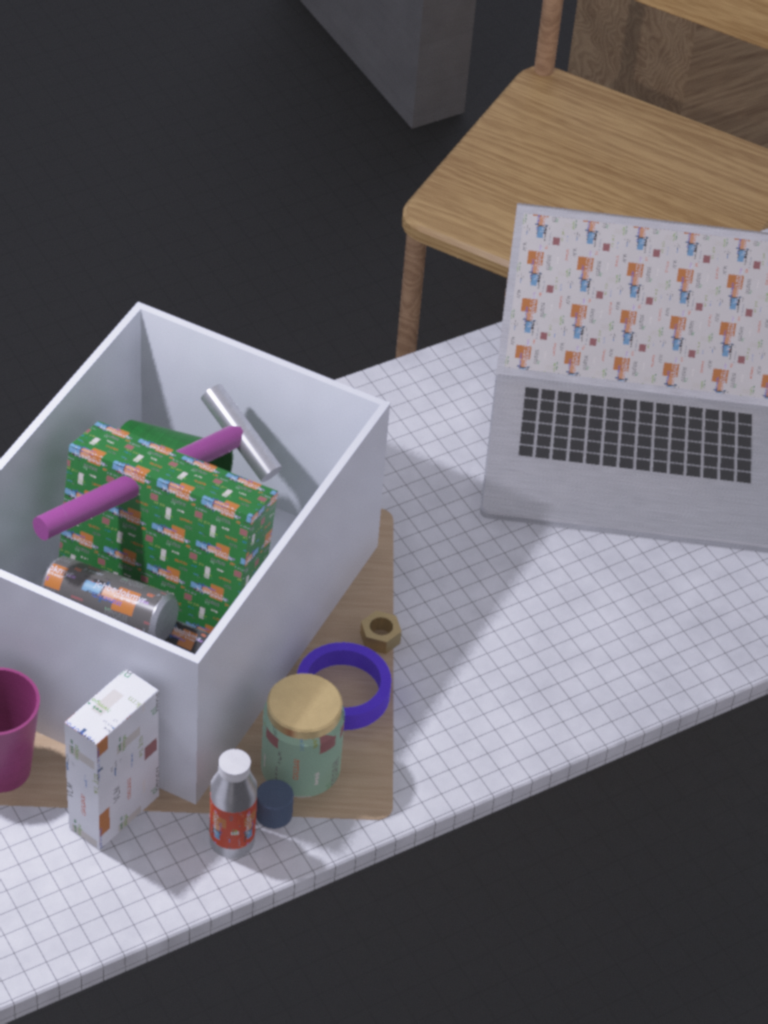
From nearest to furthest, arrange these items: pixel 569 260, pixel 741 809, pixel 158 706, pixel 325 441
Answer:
1. pixel 158 706
2. pixel 325 441
3. pixel 569 260
4. pixel 741 809

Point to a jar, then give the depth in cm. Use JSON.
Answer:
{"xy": [303, 734], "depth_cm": 253.5}

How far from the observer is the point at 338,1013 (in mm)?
3187

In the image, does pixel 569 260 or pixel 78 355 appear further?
pixel 78 355

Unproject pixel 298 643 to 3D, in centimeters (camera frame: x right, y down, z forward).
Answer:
(-8.9, 13.7, 271.3)

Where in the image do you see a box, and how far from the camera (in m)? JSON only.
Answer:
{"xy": [112, 758], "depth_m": 2.472}

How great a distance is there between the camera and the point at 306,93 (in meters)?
4.409

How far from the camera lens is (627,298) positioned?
298.4cm

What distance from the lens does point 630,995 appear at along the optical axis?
10.598ft

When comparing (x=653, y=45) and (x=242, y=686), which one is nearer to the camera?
(x=242, y=686)

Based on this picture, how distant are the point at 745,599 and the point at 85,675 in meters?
0.745

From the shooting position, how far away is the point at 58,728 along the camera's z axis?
2623 mm

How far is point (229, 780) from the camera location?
2479 mm

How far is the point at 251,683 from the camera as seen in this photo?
2615mm

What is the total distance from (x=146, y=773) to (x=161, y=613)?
16.0 cm

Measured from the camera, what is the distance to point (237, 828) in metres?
2.523

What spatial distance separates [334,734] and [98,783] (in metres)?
0.239

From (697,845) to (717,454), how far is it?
2.164 feet

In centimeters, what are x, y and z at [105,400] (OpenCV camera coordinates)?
(-29.5, -11.8, 276.8)
